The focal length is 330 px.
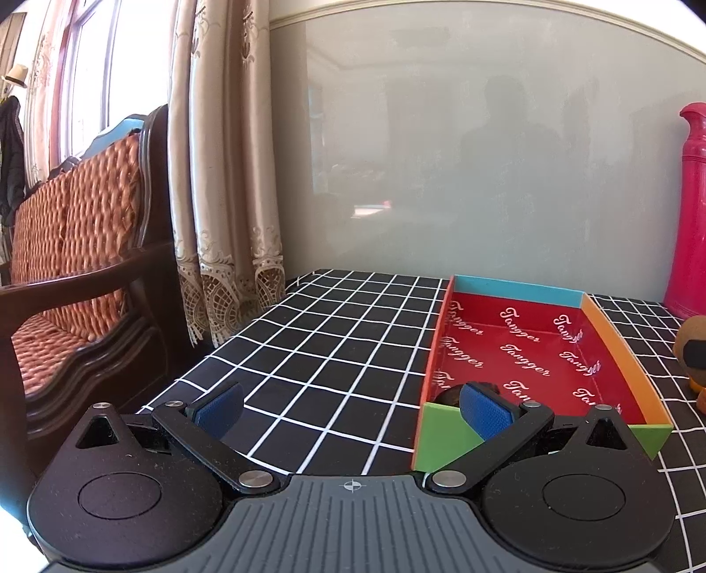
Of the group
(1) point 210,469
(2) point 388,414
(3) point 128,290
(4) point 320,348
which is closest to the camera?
(1) point 210,469

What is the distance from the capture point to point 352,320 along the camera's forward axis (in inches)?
15.51

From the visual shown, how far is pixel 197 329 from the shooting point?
58.7cm

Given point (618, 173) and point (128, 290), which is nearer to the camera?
point (618, 173)

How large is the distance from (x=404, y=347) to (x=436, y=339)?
11.1 centimetres

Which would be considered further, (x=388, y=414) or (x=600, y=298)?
(x=600, y=298)

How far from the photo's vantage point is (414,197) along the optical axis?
0.55 m

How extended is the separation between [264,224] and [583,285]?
23.40 inches

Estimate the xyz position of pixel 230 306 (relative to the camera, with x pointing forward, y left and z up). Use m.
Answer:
(0.574, 0.224, -0.004)

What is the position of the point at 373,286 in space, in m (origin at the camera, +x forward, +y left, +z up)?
(0.508, -0.032, 0.029)

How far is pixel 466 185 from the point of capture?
1.676ft

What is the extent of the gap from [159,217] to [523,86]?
2.424 feet

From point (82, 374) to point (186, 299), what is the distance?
26.5 centimetres

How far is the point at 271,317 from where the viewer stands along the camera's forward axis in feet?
1.32

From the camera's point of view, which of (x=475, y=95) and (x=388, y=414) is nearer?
(x=388, y=414)

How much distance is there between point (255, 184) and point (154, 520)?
0.58 metres

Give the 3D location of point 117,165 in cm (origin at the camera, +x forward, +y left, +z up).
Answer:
(57.5, 55.0, 32.6)

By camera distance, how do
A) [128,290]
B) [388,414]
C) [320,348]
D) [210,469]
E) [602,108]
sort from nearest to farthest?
[210,469] → [388,414] → [320,348] → [602,108] → [128,290]

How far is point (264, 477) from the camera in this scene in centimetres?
6.1

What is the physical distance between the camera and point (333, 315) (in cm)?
41.0

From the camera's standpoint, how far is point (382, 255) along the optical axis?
608mm

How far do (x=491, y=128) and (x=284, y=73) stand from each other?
41.4 cm

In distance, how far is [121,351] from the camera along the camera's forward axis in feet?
1.78
